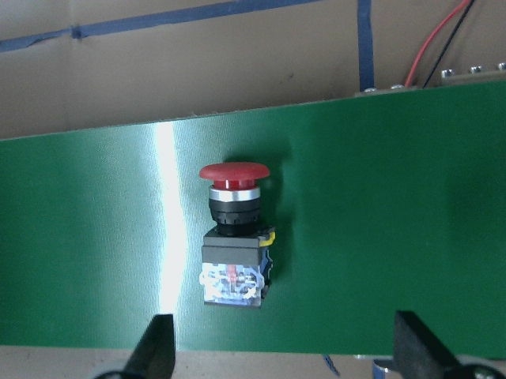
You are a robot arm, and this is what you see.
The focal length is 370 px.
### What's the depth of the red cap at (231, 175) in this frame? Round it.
8 inches.

